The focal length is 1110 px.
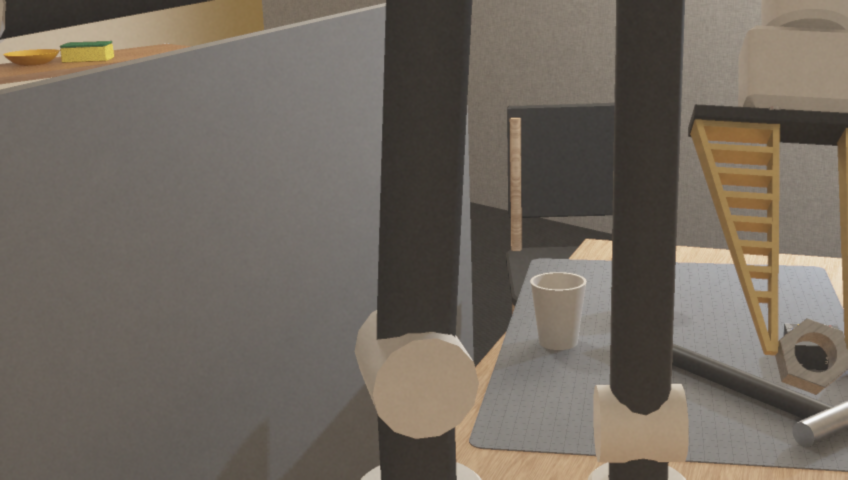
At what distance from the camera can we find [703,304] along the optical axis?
154.0 cm

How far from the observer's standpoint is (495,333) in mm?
3650

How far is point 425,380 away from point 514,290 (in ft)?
5.753

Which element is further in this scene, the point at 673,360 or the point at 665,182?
the point at 673,360

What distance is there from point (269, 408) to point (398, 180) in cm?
50.7

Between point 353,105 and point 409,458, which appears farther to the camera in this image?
point 353,105

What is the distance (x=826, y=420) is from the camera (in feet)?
3.724

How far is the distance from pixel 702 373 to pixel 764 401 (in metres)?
0.088

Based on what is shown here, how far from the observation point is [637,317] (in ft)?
3.080

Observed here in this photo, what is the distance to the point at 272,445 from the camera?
133.2 centimetres

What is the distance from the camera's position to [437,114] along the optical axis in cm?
88.8

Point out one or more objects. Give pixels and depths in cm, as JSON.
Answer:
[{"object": "hammer", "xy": [771, 394], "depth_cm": 121.2}, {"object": "nut", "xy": [820, 337], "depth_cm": 45.8}]

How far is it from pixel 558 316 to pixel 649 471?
1.364ft

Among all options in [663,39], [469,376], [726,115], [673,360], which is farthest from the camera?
[673,360]

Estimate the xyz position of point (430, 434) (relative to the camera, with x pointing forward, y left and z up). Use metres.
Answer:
(0.949, -0.006, -0.167)

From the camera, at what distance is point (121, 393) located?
104.5 centimetres

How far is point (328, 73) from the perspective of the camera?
4.576ft

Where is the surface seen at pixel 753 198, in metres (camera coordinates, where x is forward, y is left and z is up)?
(0.479, -0.143, 0.018)
